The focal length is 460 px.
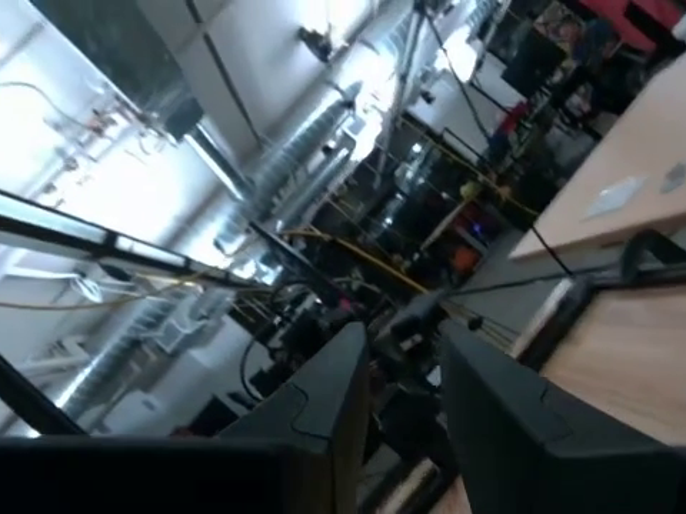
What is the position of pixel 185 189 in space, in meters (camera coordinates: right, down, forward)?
(-1.303, -0.562, 3.885)

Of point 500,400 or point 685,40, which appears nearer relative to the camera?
point 500,400

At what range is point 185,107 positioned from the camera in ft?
9.41

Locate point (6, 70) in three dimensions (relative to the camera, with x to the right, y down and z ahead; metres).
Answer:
(-1.516, -0.841, 2.129)

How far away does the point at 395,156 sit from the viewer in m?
5.24

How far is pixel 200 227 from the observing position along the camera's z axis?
429.5cm

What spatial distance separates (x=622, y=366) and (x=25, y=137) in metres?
2.80

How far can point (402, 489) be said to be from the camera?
32.73 inches

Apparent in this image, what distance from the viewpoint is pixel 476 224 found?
5.19 meters

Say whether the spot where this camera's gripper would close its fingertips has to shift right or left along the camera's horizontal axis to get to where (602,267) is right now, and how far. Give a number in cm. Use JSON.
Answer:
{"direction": "right", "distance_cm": 42.3}

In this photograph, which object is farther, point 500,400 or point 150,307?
point 150,307

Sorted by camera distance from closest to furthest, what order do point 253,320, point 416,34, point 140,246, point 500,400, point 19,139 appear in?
point 500,400 → point 19,139 → point 140,246 → point 416,34 → point 253,320

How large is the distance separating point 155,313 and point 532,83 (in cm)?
414.8

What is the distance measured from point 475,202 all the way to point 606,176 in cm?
417.2

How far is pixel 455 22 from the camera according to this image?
4867 millimetres

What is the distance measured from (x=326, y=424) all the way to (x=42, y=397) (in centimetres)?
82.3

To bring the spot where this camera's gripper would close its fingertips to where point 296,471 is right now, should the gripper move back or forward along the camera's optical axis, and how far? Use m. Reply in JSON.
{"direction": "back", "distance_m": 0.069}

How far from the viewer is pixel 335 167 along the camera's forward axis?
16.823 feet

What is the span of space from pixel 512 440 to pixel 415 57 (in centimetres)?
518.1

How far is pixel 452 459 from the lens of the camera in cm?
72.2

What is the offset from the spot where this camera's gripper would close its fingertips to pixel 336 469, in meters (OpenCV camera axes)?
(-0.015, 0.009, -0.047)

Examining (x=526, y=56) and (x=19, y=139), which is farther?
(x=526, y=56)

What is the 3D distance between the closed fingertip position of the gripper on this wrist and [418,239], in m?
5.21

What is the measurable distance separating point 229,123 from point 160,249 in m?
1.35

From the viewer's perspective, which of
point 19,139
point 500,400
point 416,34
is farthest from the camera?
point 416,34

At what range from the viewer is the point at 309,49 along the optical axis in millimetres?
4041

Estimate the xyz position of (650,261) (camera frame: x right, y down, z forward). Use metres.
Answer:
(0.432, 0.007, 0.630)
